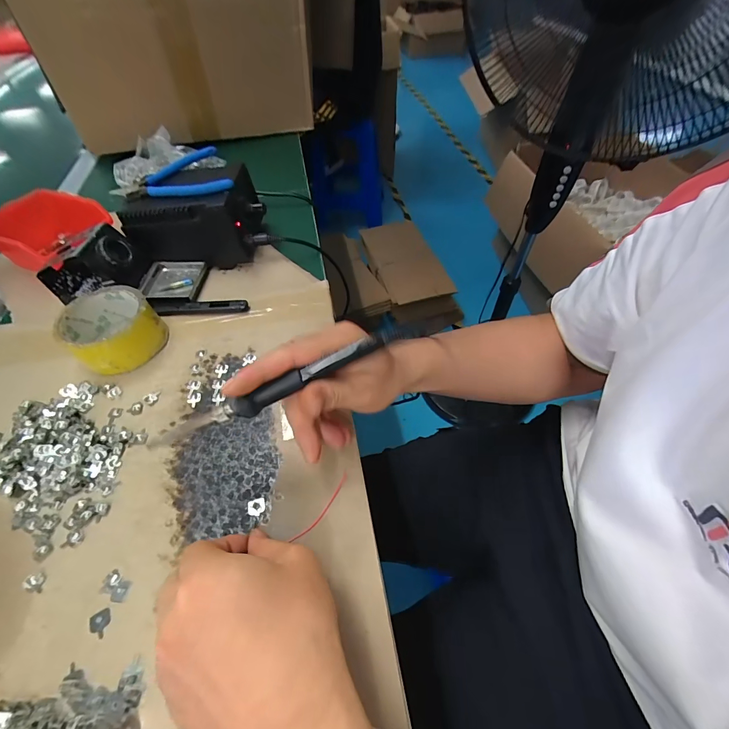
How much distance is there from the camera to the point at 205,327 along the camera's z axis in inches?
15.94

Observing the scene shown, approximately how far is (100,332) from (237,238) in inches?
7.52

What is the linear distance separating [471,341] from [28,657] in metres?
0.409

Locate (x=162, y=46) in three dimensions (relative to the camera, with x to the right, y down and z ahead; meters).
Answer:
(-0.363, -0.572, 0.630)

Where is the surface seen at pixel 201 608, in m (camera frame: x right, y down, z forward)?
(-0.079, 0.119, 0.170)

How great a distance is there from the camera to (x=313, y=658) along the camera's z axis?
164 millimetres

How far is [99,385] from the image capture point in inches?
14.06

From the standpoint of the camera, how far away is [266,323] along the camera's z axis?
0.402 meters

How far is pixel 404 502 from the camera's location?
0.461 metres

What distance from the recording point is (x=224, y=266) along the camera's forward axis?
0.473 m

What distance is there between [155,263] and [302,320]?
0.225 meters

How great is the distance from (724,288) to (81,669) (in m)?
0.460

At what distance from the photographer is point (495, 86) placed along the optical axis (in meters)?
1.146

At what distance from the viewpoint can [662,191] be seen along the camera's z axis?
1364mm

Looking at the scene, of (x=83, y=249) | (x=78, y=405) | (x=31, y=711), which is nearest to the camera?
(x=31, y=711)

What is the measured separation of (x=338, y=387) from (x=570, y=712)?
0.372 m

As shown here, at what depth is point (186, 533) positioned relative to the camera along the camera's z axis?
27.3 cm

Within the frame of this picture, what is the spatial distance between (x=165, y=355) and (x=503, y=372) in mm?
361

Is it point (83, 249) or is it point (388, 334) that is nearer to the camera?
point (83, 249)

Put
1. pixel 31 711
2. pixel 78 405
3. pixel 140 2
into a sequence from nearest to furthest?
pixel 31 711, pixel 78 405, pixel 140 2

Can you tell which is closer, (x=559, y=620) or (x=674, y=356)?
(x=674, y=356)

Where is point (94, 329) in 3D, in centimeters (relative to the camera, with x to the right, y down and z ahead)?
(-30.3, -3.9, 39.3)

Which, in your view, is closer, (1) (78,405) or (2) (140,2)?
(1) (78,405)
